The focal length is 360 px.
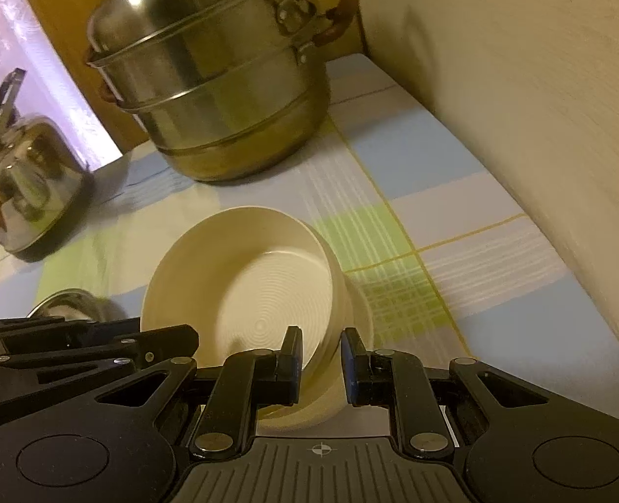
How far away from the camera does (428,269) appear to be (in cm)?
30.9

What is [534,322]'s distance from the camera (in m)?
0.250

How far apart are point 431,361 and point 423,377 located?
0.646 ft

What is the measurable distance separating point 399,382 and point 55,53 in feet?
2.294

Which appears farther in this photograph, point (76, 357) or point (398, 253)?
point (398, 253)

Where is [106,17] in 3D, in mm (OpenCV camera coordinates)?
(-218, -248, 288)

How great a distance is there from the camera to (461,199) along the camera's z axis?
1.127 ft

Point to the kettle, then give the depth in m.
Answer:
[23, 194], 0.424 m

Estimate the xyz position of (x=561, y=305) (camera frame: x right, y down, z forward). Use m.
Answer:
(0.207, 0.045, 0.249)

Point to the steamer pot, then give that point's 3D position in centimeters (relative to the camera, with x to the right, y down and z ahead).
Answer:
(219, 71), at (-9.2, -18.3, 33.5)

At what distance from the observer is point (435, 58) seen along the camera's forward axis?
0.385 m

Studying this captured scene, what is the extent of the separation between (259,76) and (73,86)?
16.38 inches

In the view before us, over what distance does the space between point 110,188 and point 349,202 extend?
43.5cm

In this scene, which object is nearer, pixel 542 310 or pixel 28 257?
pixel 542 310

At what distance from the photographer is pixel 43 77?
47.7cm

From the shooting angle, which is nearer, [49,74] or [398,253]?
[398,253]

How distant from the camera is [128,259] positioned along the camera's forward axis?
17.23 inches

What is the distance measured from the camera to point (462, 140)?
1.332 ft

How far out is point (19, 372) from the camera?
10.0 centimetres
